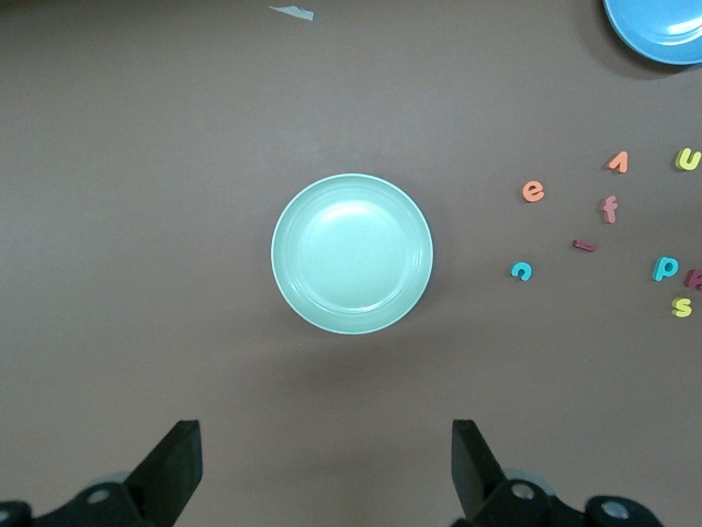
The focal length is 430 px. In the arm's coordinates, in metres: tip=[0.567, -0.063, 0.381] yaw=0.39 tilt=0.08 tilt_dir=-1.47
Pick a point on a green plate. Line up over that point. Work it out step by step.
Green plate: at (352, 253)
Going straight down, the gripper lands at: (352, 269)
Offset right in the image ≈ 0.000 m
Offset up in the image ≈ 0.022 m
Image right, in the arm's axes = (cos(yaw), sin(yaw)) = (cos(0.39), sin(0.39)) = (0.925, 0.380)
Image up, in the arm's axes = (-sin(yaw), cos(yaw)) = (-0.380, 0.925)
Move = offset right × image right + offset up × image up = 0.000 × (0.925, 0.380) + 0.022 × (-0.380, 0.925) = (-0.008, 0.020) m
New position = tip + move = (0.567, -0.063) + (-0.008, 0.020) = (0.559, -0.043) m
Distance to move = √((-0.008)² + 0.020²) = 0.022 m
Lined up to begin with (within 0.02 m)? 0.022 ≥ 0.02, so no
